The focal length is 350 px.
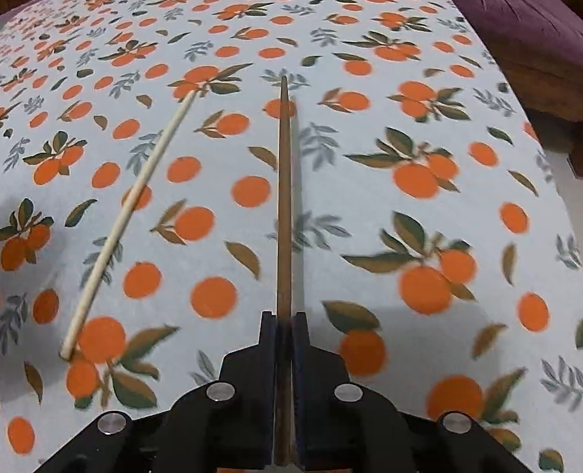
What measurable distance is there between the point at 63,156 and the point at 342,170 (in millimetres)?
198

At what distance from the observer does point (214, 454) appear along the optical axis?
67 mm

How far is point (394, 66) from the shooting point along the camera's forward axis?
0.247 meters

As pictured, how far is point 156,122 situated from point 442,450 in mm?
240

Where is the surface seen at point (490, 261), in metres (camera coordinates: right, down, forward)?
(0.104, 0.013, 0.160)

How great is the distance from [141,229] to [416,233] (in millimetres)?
145

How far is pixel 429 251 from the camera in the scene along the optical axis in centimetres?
16.5

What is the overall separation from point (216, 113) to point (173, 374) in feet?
0.544

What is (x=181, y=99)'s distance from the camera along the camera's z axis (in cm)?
23.2

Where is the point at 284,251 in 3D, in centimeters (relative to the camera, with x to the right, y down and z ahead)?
(-0.3, 0.7, 15.6)

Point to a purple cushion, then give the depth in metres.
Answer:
(535,21), 0.523 metres

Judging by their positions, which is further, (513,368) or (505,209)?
(505,209)

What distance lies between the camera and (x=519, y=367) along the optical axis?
132 millimetres

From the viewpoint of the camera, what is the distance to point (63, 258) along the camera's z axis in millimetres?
169

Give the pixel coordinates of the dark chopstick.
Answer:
[283,195]

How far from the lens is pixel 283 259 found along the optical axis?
0.505 ft

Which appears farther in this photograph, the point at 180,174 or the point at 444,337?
the point at 180,174

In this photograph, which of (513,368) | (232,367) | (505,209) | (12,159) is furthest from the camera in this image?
(12,159)

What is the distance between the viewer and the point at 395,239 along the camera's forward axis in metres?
0.169
